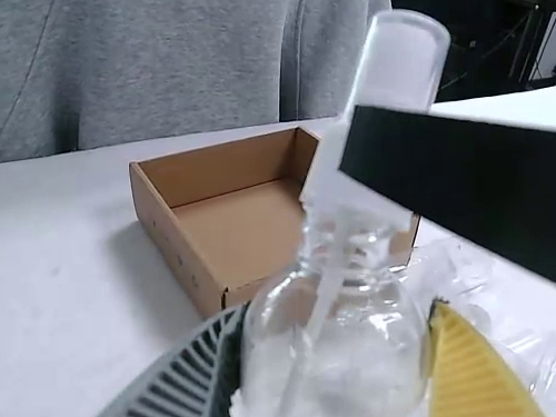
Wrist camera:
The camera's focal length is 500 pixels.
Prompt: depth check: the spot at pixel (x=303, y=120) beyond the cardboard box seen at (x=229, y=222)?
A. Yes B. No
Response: A

